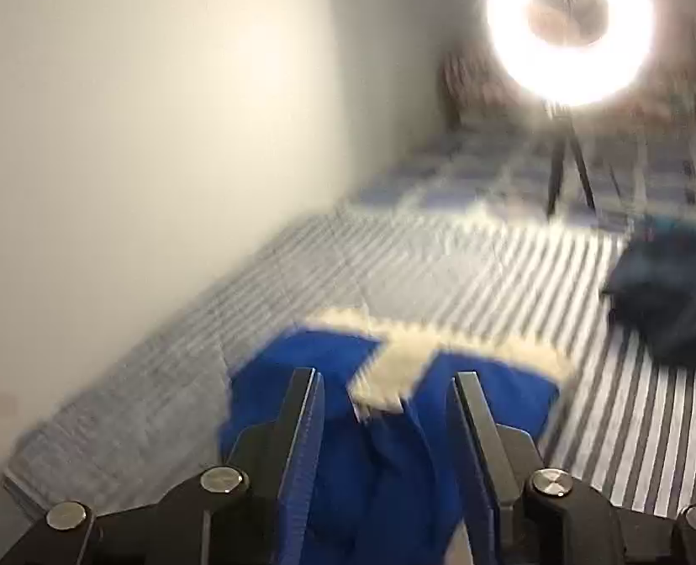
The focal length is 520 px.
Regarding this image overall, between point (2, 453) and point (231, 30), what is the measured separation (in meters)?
0.75

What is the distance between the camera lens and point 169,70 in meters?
0.71

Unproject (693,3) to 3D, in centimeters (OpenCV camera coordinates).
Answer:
(108.8, -86.0, 118.7)

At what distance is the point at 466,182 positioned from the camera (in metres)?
1.04

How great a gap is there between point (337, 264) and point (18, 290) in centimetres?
47.5

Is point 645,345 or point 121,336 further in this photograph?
point 121,336

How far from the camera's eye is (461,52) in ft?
4.15

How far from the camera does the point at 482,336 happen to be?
0.59 metres

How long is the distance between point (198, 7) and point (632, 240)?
736 millimetres

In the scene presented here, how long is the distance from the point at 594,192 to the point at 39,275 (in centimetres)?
95.3

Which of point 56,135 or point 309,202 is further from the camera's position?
point 309,202

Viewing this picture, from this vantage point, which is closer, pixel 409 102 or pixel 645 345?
pixel 645 345

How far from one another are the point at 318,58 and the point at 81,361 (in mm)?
725

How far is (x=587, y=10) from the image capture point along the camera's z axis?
67.1cm

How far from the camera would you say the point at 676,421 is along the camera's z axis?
415 millimetres

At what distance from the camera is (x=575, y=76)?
74.0 cm

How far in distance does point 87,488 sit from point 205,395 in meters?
0.18

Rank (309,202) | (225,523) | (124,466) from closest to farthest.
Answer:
(225,523) → (124,466) → (309,202)

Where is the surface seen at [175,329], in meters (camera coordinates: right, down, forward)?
(-0.250, 0.070, 0.723)

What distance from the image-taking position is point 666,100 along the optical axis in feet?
3.46

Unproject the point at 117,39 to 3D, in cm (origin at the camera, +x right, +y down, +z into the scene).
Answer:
(-33.2, -33.7, 62.4)

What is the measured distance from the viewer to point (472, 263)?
29.02 inches

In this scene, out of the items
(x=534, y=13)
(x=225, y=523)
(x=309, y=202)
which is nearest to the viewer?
(x=225, y=523)
